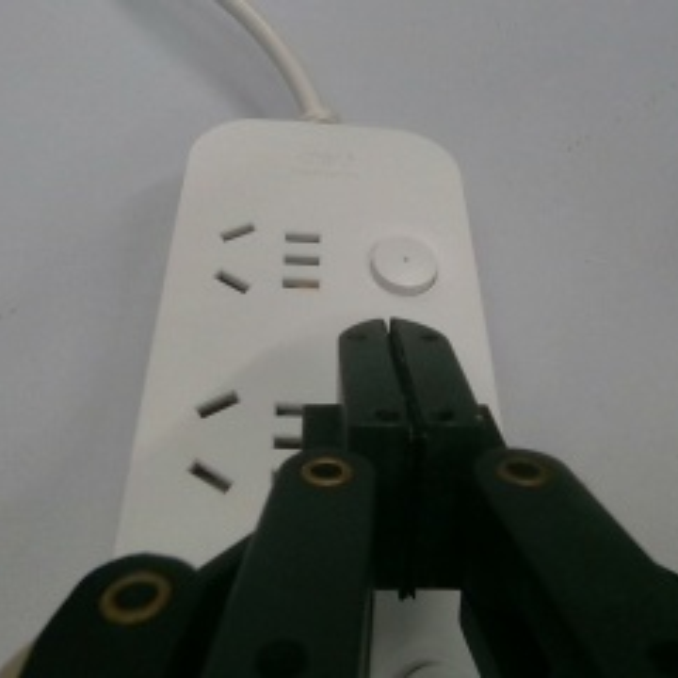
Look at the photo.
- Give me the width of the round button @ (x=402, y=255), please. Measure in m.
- 0.014 m
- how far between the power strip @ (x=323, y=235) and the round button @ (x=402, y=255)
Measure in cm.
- 1.8 cm
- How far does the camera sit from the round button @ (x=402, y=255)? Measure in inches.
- 5.3 in
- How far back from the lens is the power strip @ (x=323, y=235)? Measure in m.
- 0.137 m
